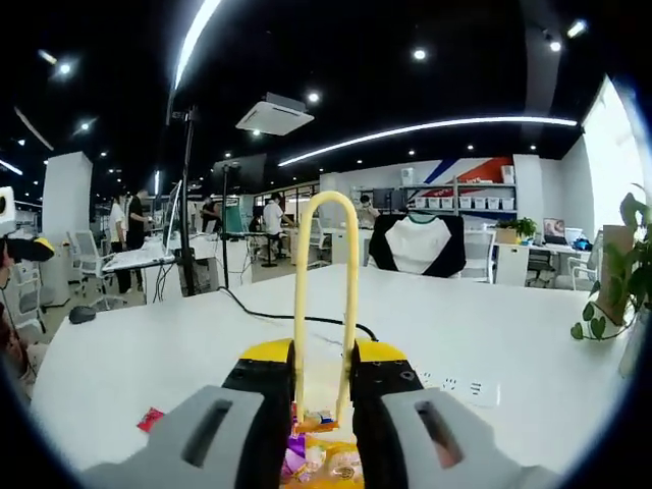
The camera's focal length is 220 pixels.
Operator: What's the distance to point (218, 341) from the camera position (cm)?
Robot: 32.9
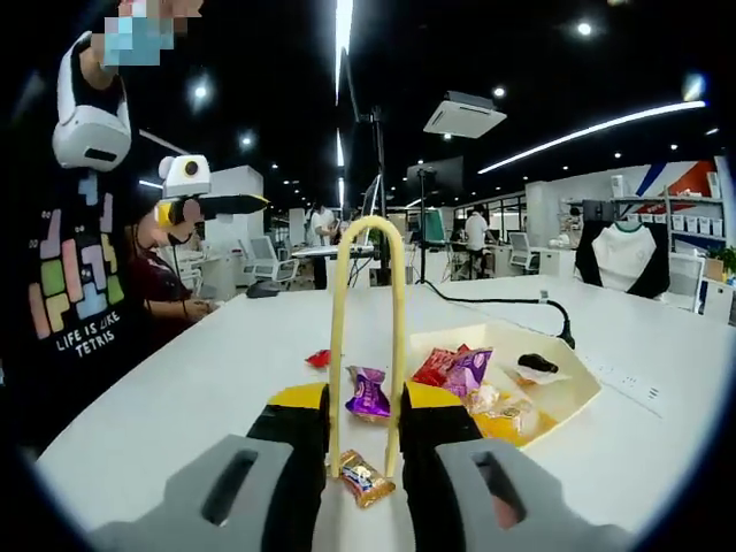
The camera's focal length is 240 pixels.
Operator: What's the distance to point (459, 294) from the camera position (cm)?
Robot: 59.8
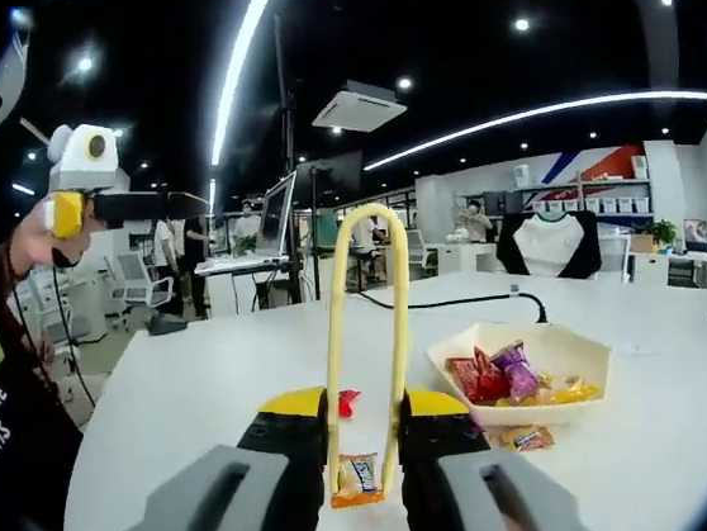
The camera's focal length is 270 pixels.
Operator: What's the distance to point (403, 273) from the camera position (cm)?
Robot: 9.0
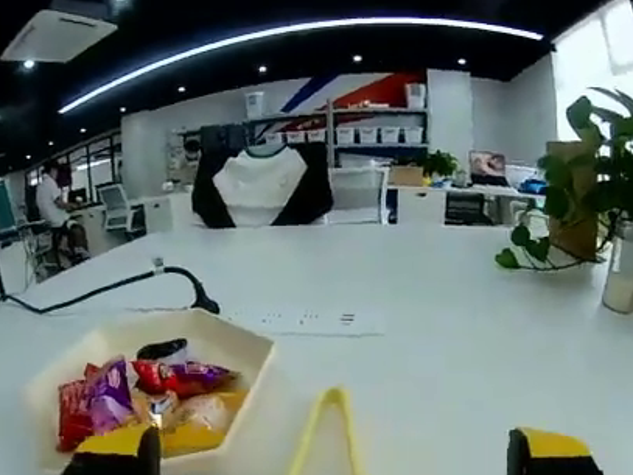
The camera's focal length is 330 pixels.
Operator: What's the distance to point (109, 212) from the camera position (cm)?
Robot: 321.9
